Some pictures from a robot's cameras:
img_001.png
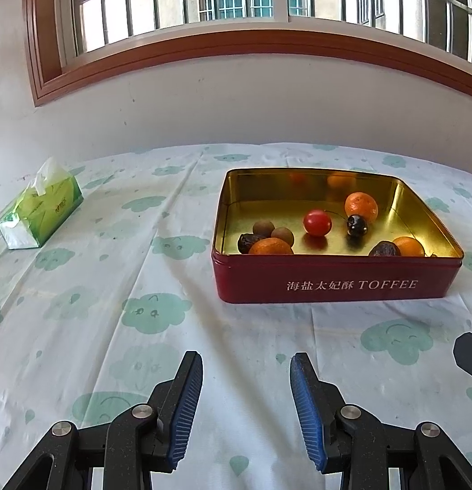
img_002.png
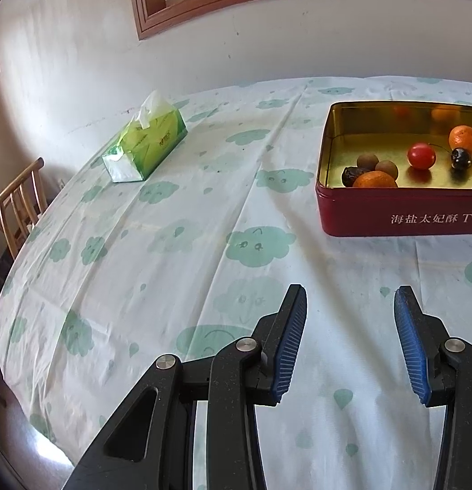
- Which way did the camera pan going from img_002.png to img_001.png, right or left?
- Right
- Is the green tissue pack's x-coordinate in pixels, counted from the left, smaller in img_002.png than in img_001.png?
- No
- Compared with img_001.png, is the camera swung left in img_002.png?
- Yes
